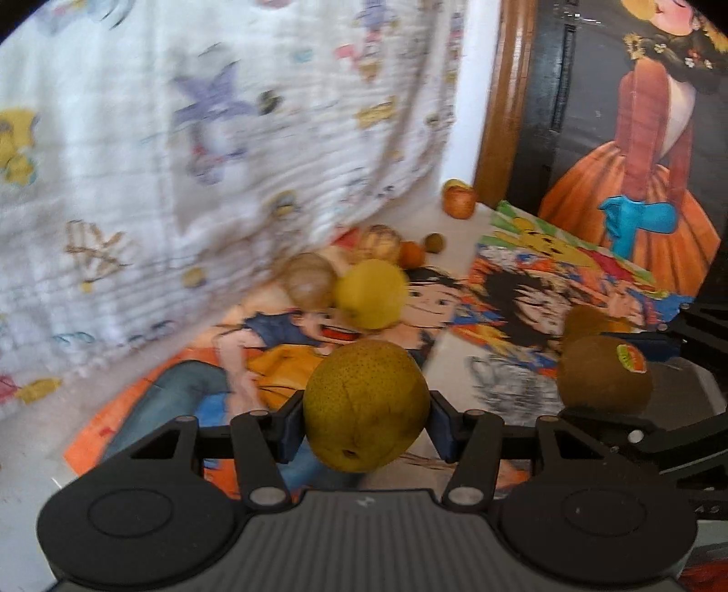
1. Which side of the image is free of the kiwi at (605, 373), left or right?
left
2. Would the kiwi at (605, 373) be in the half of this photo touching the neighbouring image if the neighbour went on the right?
yes
